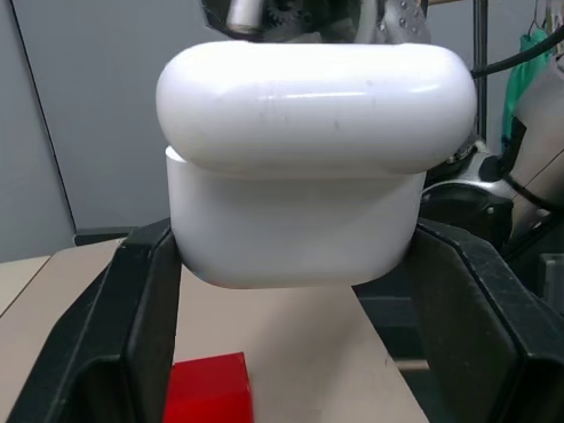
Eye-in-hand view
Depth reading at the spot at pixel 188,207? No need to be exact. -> 82 millimeters.
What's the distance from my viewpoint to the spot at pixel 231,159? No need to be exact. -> 67 millimeters.
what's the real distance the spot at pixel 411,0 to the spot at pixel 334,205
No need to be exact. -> 233 millimeters.
